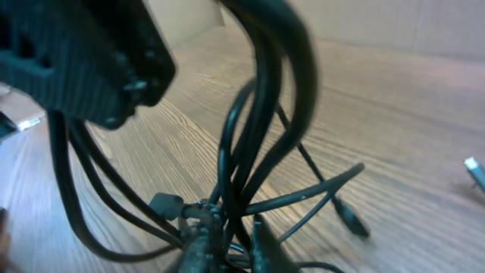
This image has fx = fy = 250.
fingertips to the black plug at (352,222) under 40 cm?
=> yes
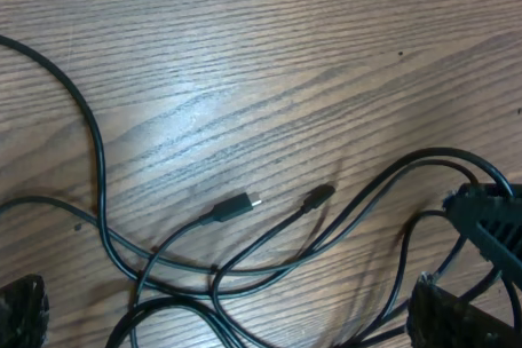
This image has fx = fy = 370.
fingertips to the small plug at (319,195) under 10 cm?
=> no
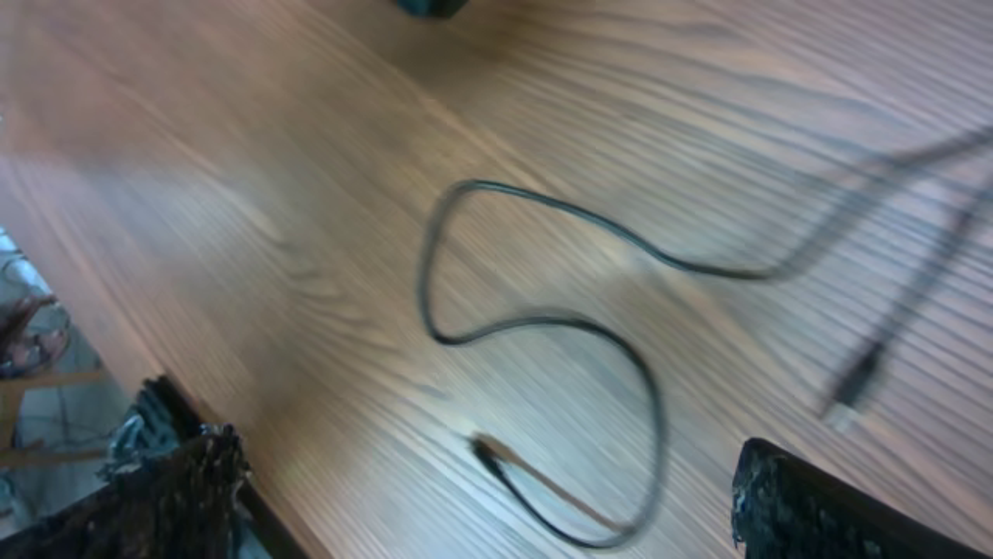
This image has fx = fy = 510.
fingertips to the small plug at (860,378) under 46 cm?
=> yes
